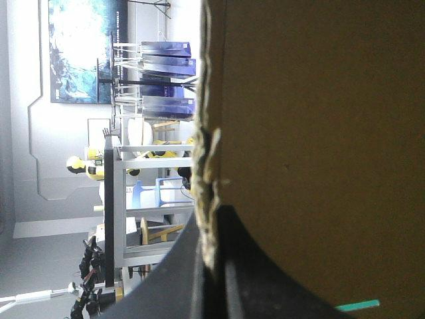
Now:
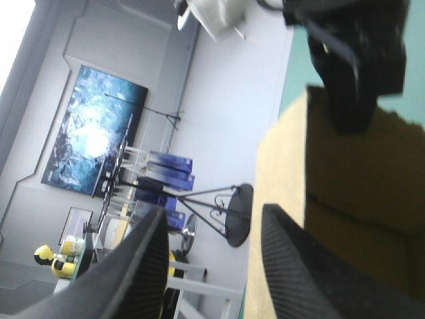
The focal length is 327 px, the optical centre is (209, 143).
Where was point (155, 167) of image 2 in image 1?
[151, 59]
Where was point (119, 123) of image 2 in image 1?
[108, 25]
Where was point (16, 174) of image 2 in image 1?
[25, 99]
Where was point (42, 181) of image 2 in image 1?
[52, 101]
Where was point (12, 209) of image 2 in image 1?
[34, 133]
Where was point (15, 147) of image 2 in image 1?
[13, 73]
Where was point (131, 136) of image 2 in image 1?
[123, 36]
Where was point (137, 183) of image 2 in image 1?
[141, 79]
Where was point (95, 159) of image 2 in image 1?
[95, 68]
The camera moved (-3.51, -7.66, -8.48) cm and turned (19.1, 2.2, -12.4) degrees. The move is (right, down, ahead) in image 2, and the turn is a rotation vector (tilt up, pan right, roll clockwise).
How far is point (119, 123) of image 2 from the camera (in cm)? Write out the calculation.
In image 1: (108, 25)
Lens distortion: small
Without the rotation = (108, 25) rotated by (-19.1, -2.2, 12.4) degrees = (116, 119)
Disparity in y = 119 - 123 = -4 px, too small to triangulate
Estimated depth ≈ 584.3 cm
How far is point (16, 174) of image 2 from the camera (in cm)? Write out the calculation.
In image 1: (25, 99)
Lens distortion: small
Without the rotation = (25, 99) rotated by (-19.1, -2.2, 12.4) degrees = (12, 168)
Disparity in y = 168 - 174 = -6 px, too small to triangulate
Estimated depth ≈ 507.2 cm
